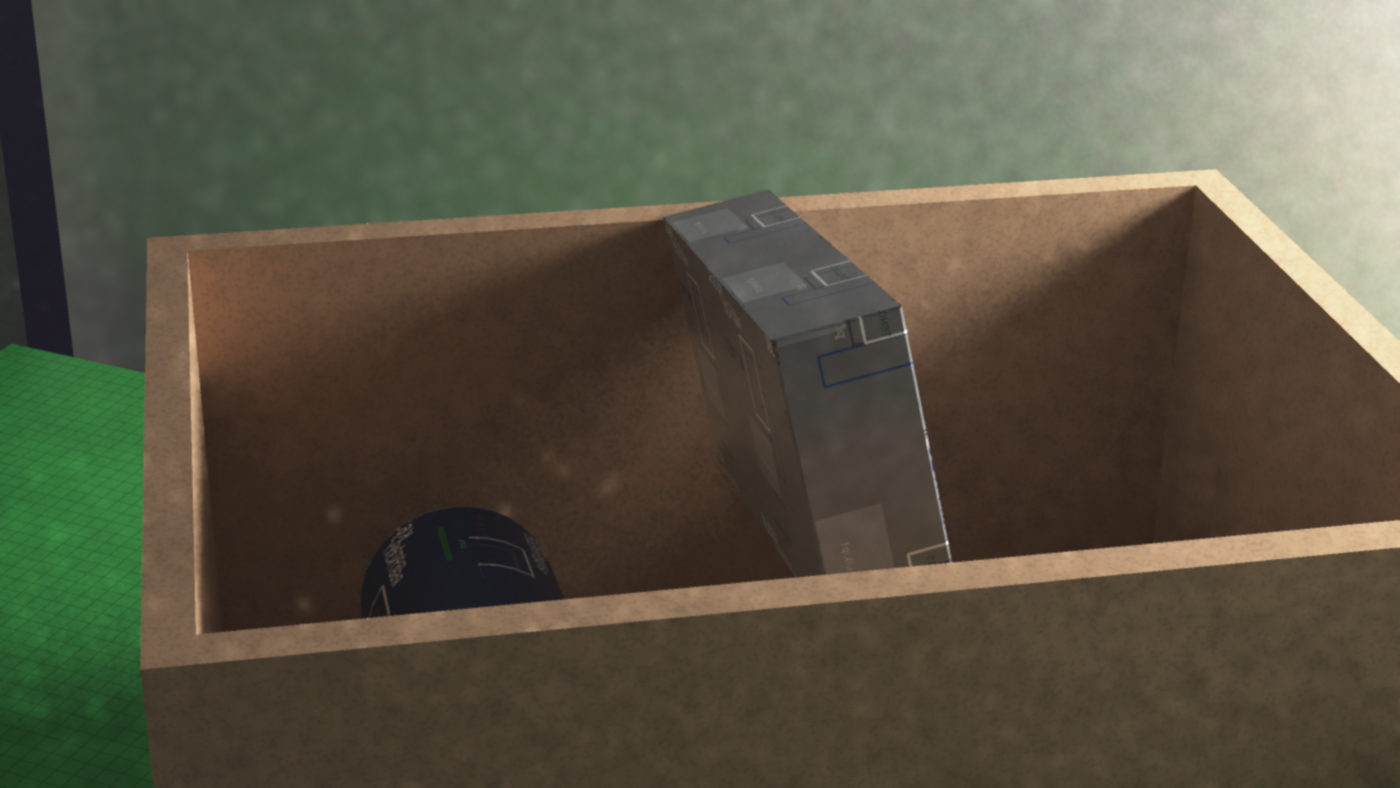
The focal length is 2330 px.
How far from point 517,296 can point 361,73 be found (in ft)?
1.218

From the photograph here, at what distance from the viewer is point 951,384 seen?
85.2cm

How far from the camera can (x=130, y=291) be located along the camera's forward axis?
4.110ft

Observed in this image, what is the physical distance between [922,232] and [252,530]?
0.847 ft

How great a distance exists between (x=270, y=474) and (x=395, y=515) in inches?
1.86

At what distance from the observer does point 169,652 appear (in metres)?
0.559

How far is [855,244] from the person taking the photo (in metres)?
0.818

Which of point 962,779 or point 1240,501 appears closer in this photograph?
point 962,779

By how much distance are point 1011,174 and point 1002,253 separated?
0.202 metres

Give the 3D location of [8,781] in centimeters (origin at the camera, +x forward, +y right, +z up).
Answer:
(87.3, -25.9, -14.5)

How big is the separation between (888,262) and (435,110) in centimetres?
37.3

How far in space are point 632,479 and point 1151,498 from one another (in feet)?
0.669

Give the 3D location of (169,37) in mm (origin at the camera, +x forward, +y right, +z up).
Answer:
(1172, -267, 179)

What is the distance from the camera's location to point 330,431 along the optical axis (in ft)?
2.658

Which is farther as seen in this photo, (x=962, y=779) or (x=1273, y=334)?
(x=1273, y=334)

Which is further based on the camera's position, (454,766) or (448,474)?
(448,474)

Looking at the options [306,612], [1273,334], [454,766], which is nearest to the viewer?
[454,766]

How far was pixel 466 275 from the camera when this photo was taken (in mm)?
794

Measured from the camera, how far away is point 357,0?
44.07 inches

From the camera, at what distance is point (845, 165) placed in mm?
1056

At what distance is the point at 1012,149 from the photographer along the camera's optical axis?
3.350 feet

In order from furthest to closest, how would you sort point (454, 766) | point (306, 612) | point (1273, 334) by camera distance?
1. point (306, 612)
2. point (1273, 334)
3. point (454, 766)

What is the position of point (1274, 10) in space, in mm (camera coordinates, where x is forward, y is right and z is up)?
(951, 234, 156)
